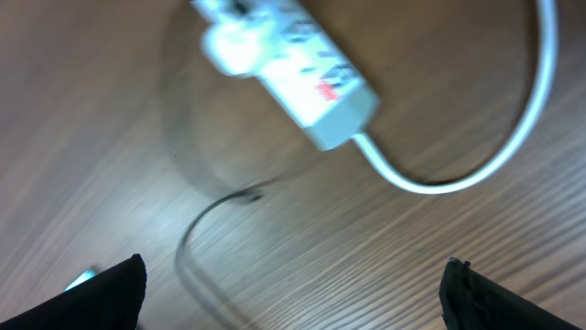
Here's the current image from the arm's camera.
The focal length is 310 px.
The picture puts the surface at [523, 309] at a depth of 65 mm.
The surface at [130, 94] lies at roughly 359 mm from the camera.
Of the pair the surface at [62, 301] and the surface at [398, 152], the one farther out is the surface at [398, 152].
The picture puts the surface at [346, 123] at a depth of 281 mm.
The estimated depth of the surface at [333, 302] from the camera is 335 mm.
